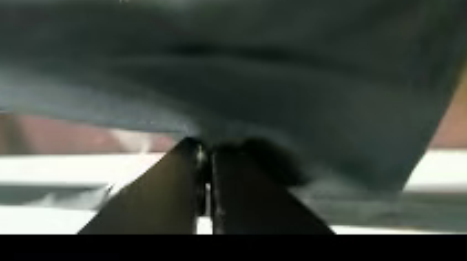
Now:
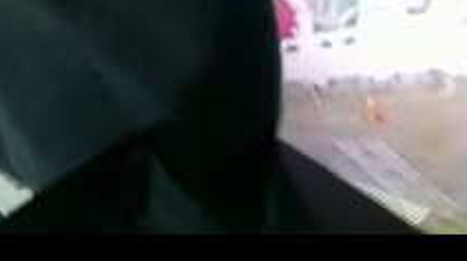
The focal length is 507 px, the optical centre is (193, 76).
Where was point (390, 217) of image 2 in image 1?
on the gripper
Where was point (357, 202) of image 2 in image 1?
on the gripper
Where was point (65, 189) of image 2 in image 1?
on the gripper
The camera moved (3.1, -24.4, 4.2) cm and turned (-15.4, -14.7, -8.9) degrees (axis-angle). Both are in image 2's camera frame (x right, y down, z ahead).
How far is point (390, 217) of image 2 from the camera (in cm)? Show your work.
In image 1: it moves with the camera, so can't triangulate
Depth ≈ 12.8 cm
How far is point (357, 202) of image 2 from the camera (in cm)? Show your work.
In image 1: it moves with the camera, so can't triangulate
Depth ≈ 13.5 cm
